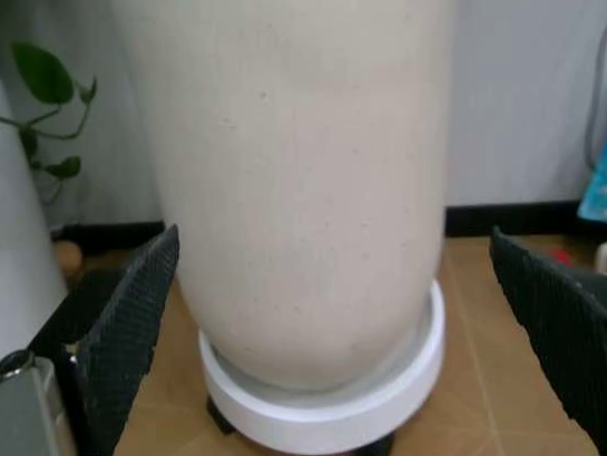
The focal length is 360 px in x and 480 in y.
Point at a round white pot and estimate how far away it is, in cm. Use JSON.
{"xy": [292, 84], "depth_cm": 30.2}
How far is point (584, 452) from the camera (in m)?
0.471
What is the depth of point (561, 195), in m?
0.821
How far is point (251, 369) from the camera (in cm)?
45.2
